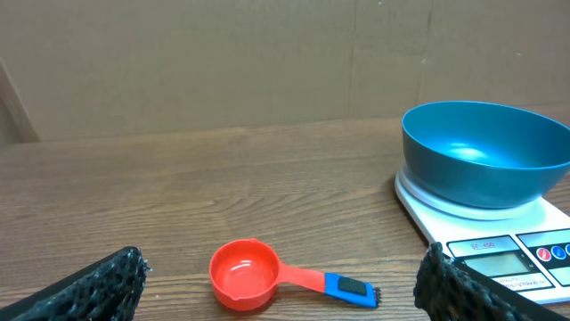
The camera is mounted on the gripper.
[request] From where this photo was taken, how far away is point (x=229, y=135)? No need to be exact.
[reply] about 576 mm
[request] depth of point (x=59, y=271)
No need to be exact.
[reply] about 307 mm
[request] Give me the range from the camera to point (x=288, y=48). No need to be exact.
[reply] about 543 mm
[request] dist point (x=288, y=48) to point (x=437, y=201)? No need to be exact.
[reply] about 380 mm
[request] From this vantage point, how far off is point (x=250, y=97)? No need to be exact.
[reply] about 586 mm
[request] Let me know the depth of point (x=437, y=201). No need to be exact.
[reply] about 314 mm
